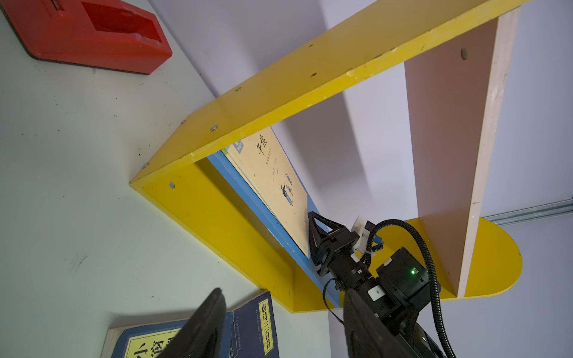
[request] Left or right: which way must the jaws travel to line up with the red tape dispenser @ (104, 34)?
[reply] That's left.
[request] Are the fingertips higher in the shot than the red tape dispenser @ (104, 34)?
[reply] No.
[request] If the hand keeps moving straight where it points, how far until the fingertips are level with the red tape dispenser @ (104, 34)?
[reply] Around 23 centimetres forward.
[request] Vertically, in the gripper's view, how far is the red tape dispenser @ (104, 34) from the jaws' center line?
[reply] Looks like 13 centimetres up.
